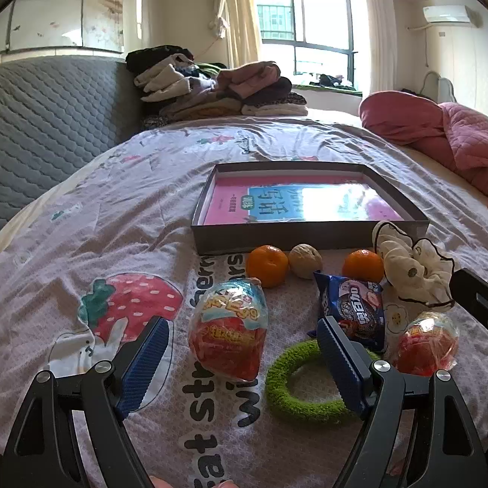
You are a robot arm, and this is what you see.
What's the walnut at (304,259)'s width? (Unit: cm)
3 centimeters

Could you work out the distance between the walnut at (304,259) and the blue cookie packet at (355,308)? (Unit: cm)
6 centimeters

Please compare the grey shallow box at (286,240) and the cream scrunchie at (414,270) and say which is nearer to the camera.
the cream scrunchie

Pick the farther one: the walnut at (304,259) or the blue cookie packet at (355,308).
the walnut

